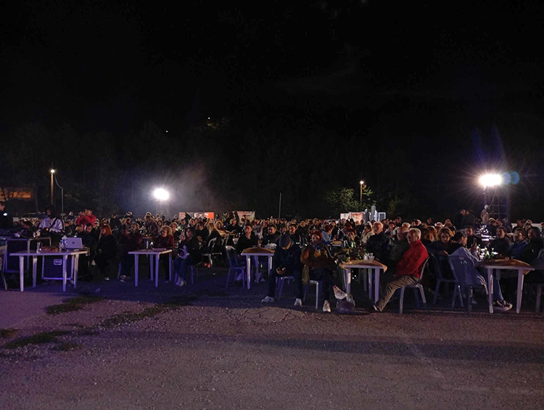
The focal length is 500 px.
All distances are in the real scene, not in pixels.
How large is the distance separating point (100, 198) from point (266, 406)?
39540 mm

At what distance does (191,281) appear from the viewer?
39.0ft

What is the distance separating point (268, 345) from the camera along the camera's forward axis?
617 cm

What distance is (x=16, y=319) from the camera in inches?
304

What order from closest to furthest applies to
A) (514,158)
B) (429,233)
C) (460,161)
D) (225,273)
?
1. (429,233)
2. (225,273)
3. (514,158)
4. (460,161)

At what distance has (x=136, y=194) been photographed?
42.6 metres

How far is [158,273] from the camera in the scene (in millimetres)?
12719

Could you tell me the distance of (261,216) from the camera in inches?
1757

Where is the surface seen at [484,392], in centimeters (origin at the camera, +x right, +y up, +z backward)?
(189, -167, -448)

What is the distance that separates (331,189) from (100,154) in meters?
20.3

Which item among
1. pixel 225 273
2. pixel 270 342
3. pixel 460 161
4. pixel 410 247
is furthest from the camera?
pixel 460 161

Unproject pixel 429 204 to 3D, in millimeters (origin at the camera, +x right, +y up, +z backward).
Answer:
(14559, 67, -46812)

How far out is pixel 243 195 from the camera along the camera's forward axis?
4672 cm

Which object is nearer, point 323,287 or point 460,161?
point 323,287

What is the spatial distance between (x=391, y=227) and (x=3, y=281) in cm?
1067

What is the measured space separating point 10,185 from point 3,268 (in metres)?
35.6

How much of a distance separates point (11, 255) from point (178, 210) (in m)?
32.0

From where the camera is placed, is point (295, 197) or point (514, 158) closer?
point (514, 158)

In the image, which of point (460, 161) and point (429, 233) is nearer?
point (429, 233)

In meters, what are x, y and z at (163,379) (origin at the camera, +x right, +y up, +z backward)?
(-1.04, -1.68, -4.84)

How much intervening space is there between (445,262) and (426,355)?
3.81 meters

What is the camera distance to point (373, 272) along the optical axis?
10.9m

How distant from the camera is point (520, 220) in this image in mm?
17594
